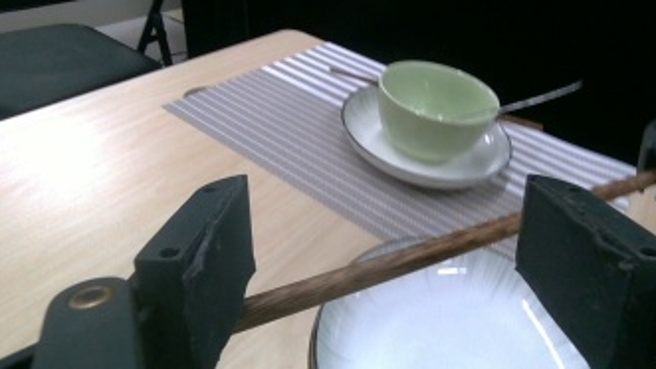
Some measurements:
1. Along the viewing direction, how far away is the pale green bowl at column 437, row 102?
473 millimeters, roughly.
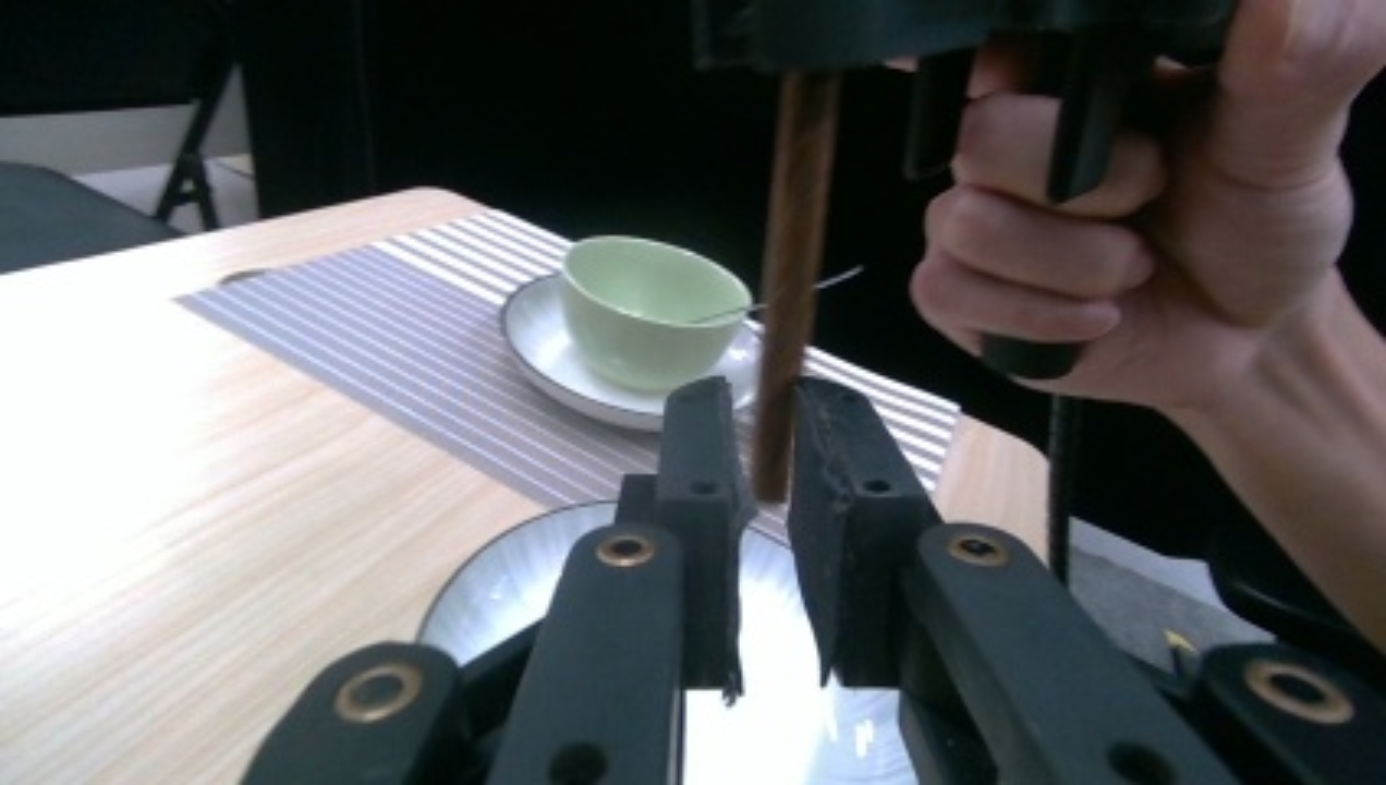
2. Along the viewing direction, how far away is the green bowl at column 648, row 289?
492 millimeters, roughly.
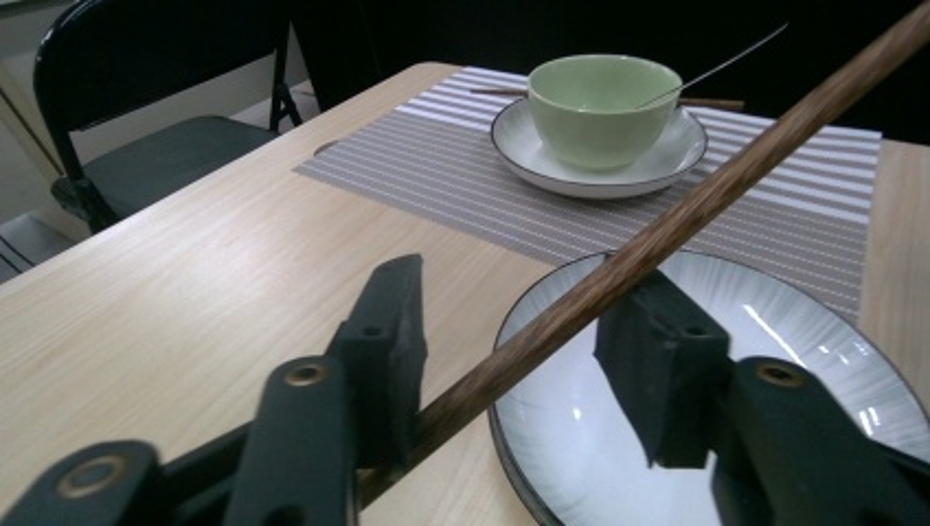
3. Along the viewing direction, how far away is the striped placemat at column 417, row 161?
449 millimeters, roughly.
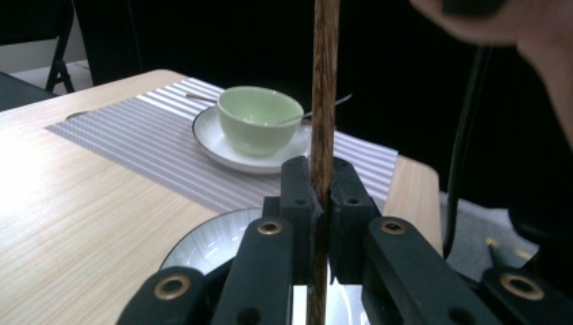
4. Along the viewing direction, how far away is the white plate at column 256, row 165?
373 millimeters, roughly.
